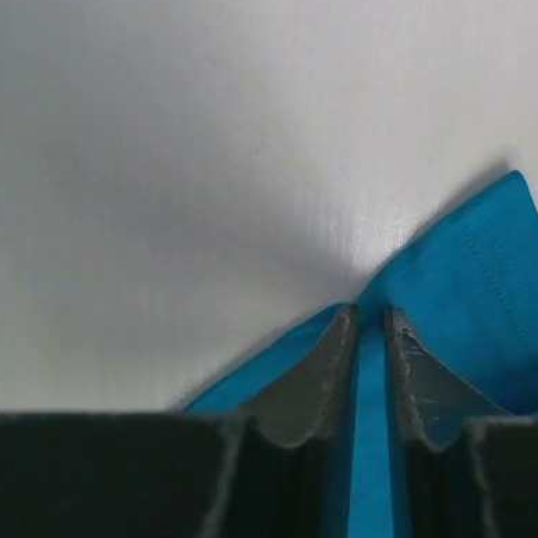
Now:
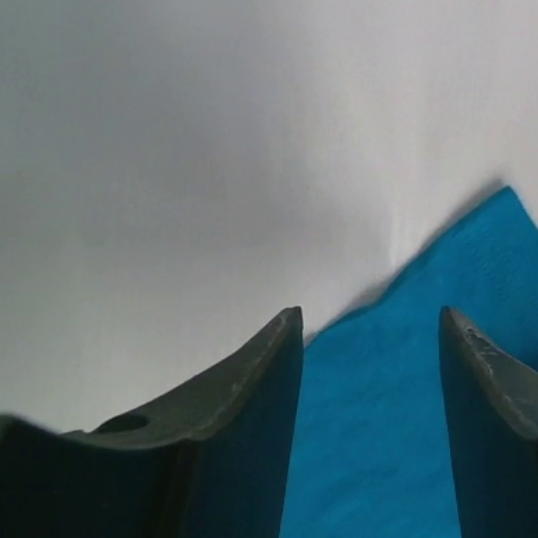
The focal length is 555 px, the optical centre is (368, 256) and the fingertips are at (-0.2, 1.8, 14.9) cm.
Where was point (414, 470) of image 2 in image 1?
[378, 494]
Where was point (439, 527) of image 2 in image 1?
out of view
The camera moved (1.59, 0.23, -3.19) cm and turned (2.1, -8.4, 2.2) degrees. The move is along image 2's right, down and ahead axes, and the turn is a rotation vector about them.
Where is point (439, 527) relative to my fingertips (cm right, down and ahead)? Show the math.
Match in image 1: out of view, so can't triangulate
Depth ≈ 19.3 cm
Right of the camera = (x − centre x) × depth / focal length = (439 − 368) × 19.3 / 555 = 2.5 cm
Down from the camera = (y − centre y) × depth / focal length = (527 − 256) × 19.3 / 555 = 9.4 cm
Offset = (right, down, depth) − fingertips = (2.5, 9.4, 19.3) − (-0.2, 1.8, 14.9) = (2.7, 7.6, 4.4) cm
Is that point where the fingertips would close? no
